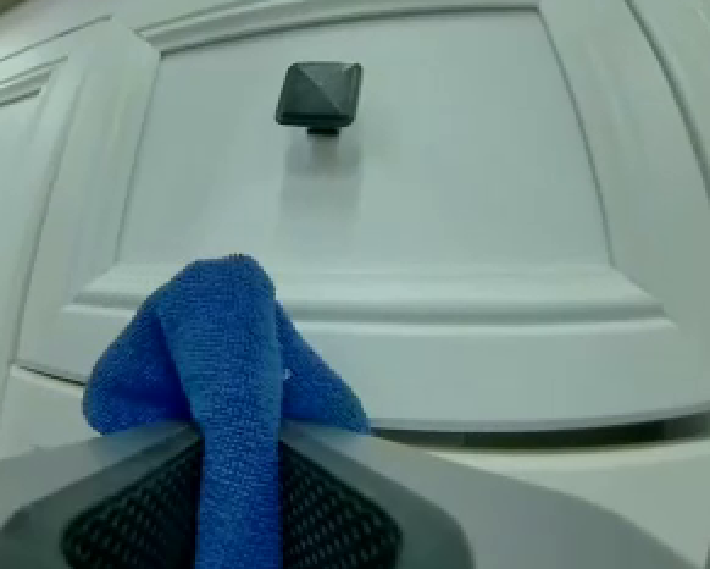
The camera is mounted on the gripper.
Determine whether the cloth at pixel x=208, y=355 is positioned at a distance of less than 6 centimetres from the camera. Answer yes or no.
No
depth of the spot at pixel x=13, y=516
I need it in centimetres. Round it. Reply in plain English.
The camera sees the spot at pixel x=13, y=516 at a depth of 4 centimetres.
Give the 3D distance separating the knob at pixel x=320, y=96 and the cloth at pixel x=208, y=355. I need it in centimetres. Round it. Reply in plain English.
In the real scene, the knob at pixel x=320, y=96 and the cloth at pixel x=208, y=355 are separated by 10 centimetres, point to point.
